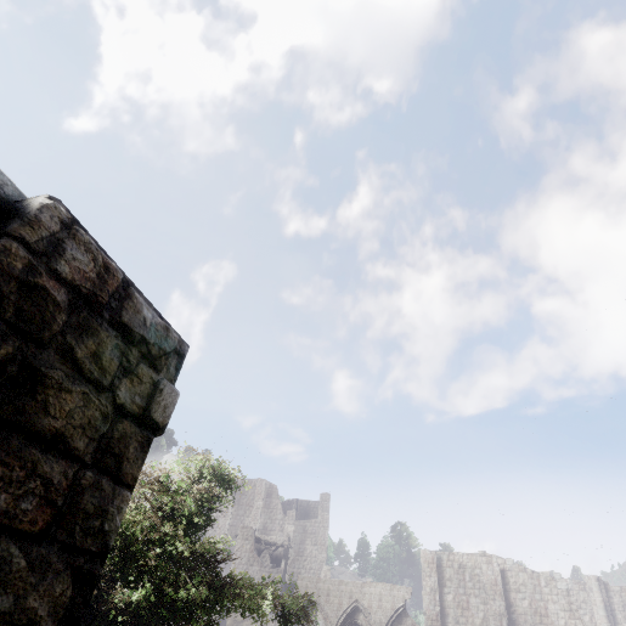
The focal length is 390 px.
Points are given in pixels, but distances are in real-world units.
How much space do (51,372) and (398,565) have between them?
78.5 m

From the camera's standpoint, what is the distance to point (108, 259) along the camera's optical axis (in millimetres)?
2203

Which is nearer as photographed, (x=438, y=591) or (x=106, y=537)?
(x=106, y=537)

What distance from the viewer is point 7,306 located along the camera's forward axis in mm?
1657

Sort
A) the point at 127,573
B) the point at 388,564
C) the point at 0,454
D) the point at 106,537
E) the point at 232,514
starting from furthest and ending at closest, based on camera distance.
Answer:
the point at 388,564 → the point at 232,514 → the point at 127,573 → the point at 106,537 → the point at 0,454

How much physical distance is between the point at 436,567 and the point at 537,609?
772 cm

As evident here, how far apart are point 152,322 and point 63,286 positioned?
63cm

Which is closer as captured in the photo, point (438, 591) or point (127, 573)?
point (127, 573)

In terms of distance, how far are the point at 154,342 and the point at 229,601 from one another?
657 cm

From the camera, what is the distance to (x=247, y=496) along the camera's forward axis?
2279 inches

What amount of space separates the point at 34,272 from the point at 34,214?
28cm

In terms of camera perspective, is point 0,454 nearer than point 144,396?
Yes

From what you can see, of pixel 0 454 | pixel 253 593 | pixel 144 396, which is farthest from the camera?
pixel 253 593

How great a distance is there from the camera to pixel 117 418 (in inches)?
83.7

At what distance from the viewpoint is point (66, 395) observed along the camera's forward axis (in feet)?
6.09

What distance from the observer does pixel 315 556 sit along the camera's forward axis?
5290 cm

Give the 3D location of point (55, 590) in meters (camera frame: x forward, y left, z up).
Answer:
(1.69, 1.12, -1.21)

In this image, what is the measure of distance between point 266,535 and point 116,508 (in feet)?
200

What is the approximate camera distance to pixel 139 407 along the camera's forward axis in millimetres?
2287

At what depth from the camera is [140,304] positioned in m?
2.40

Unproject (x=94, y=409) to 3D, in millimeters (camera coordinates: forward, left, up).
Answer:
(1994, 1105, -493)

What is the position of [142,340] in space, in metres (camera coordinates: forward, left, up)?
(2.38, 1.02, -0.18)

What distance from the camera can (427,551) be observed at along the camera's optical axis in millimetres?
33741
